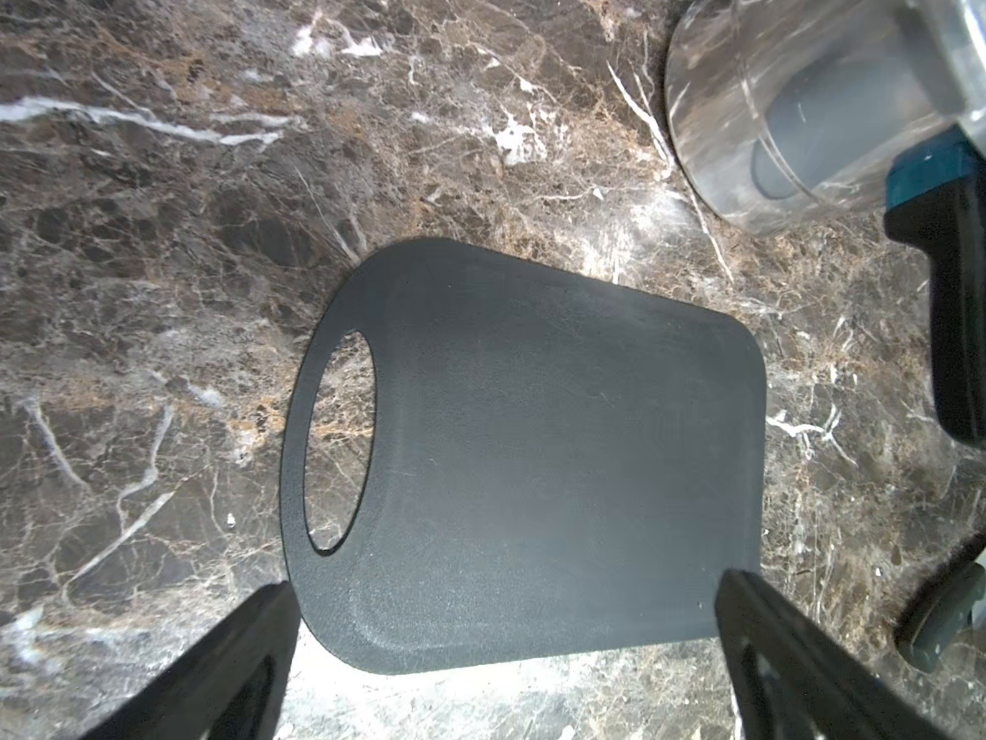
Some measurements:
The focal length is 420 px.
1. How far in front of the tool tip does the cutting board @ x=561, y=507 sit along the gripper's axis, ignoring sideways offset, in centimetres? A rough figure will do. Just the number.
12
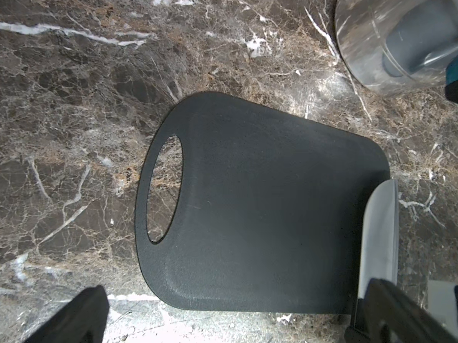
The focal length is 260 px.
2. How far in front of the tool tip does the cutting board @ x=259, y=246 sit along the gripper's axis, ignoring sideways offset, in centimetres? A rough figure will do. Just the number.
15
